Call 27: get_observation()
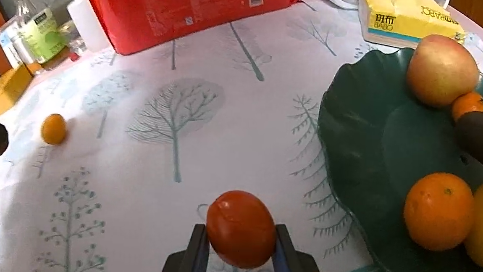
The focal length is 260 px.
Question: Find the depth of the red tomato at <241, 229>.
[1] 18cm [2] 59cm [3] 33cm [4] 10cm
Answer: [4] 10cm

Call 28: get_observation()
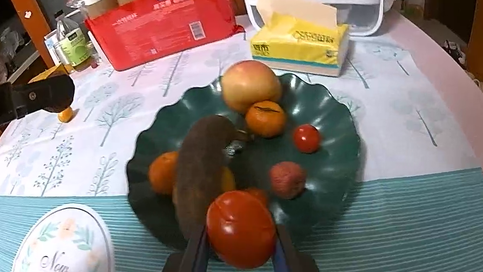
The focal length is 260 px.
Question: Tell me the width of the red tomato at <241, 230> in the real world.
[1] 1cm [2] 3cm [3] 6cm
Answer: [2] 3cm

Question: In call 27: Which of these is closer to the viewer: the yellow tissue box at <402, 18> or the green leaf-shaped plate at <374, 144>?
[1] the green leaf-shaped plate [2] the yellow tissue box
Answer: [1] the green leaf-shaped plate

